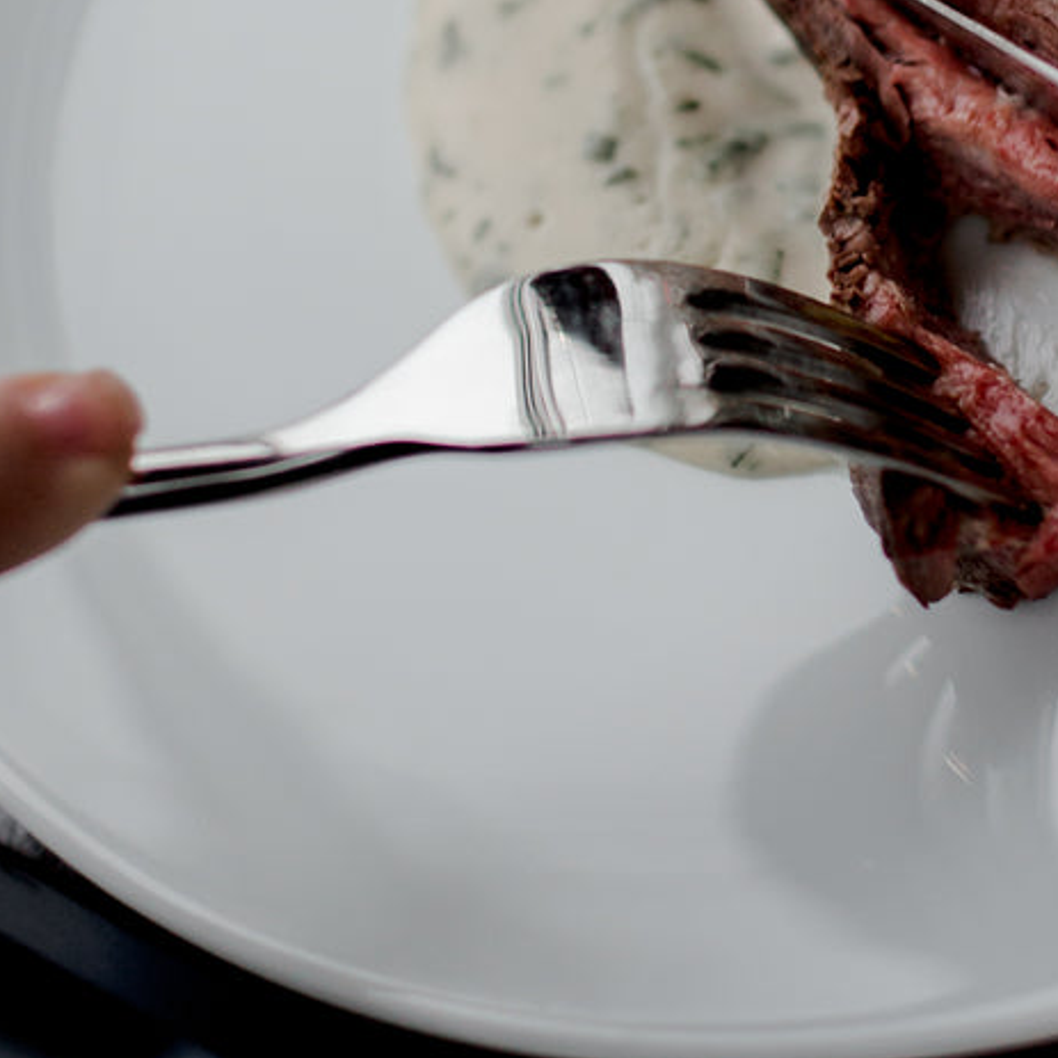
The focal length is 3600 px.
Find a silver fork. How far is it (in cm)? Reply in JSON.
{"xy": [611, 387], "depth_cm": 38.4}
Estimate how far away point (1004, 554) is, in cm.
38.7
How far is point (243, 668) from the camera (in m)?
0.419
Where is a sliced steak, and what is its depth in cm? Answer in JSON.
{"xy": [903, 92], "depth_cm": 43.1}
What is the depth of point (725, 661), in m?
0.403
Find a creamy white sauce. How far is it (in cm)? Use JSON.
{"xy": [606, 53], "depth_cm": 47.7}
